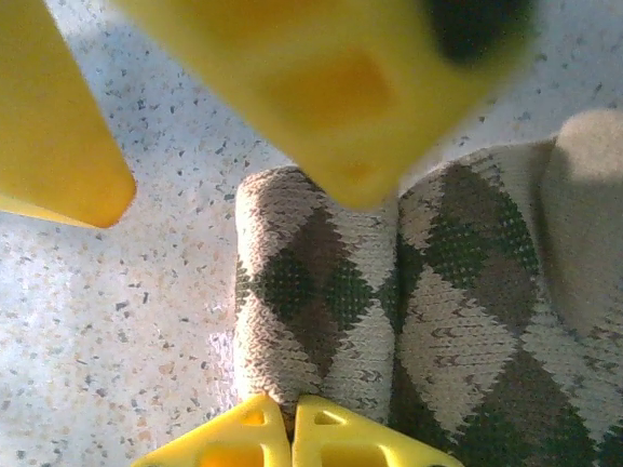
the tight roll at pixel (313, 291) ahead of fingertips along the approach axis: 0.9 cm
